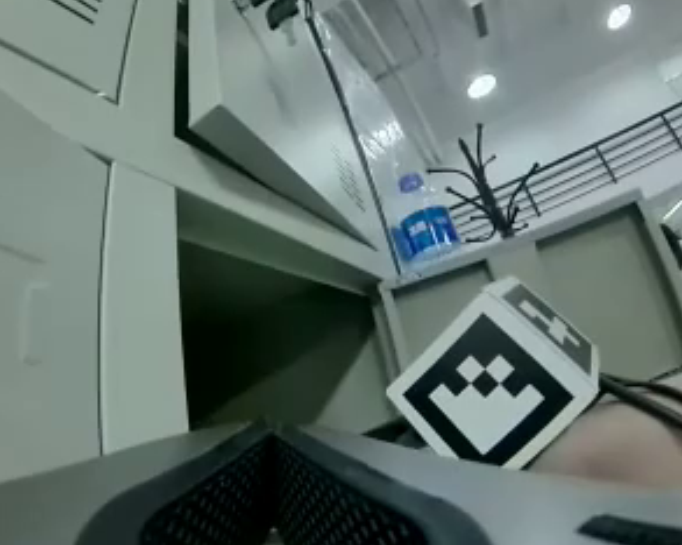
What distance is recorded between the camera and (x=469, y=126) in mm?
5859

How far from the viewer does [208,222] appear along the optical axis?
6.30 inches

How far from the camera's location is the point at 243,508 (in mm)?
82

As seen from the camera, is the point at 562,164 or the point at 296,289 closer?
the point at 296,289

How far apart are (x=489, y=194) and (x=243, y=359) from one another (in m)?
1.070

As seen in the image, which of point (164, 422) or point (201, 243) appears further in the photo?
point (201, 243)

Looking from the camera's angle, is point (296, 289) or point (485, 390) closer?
point (485, 390)

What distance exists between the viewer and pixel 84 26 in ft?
0.346

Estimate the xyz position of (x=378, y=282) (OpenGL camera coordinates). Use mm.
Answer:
(36, -10, -343)

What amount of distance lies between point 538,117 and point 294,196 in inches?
265.49

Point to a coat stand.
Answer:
(485,185)

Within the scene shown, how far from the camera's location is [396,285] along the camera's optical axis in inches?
13.20

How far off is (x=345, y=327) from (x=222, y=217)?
26.0cm

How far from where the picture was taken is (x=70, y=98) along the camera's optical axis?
0.094 meters

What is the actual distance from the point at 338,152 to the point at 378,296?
0.147 meters

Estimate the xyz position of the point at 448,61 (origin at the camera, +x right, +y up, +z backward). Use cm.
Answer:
(161.9, 294.8, -451.9)

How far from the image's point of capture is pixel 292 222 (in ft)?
0.705

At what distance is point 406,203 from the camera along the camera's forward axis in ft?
1.455

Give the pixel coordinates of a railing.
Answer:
[650, 140]
